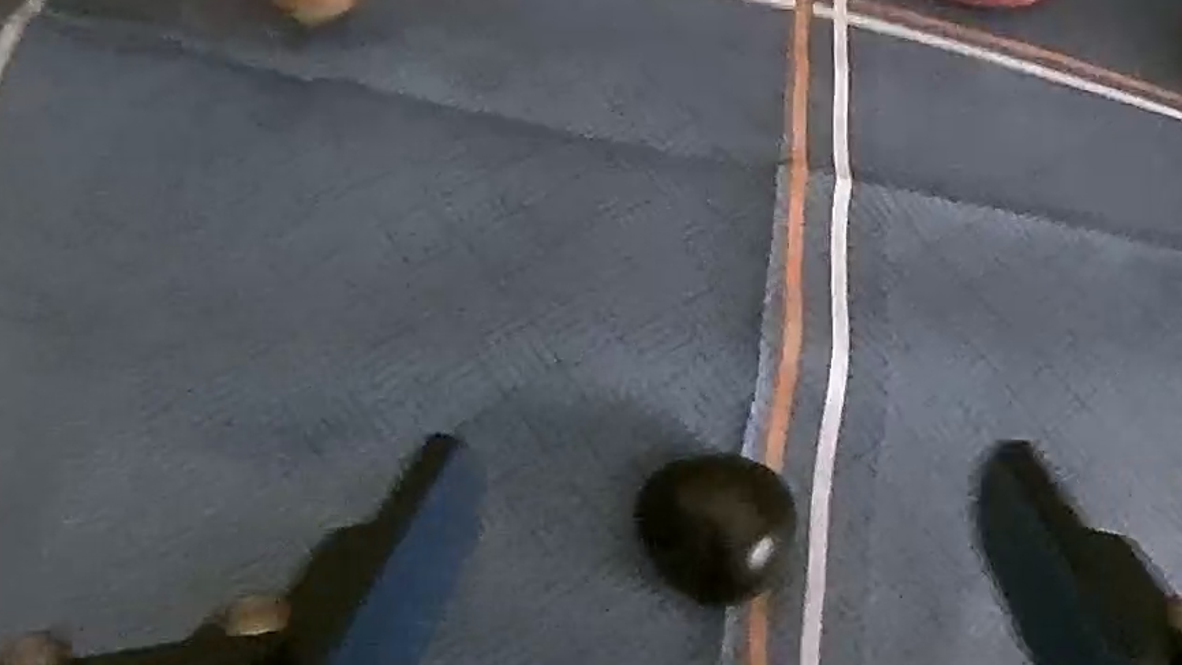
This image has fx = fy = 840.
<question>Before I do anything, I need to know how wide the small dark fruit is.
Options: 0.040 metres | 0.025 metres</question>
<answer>0.025 metres</answer>
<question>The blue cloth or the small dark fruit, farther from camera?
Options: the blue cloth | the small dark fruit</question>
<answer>the blue cloth</answer>
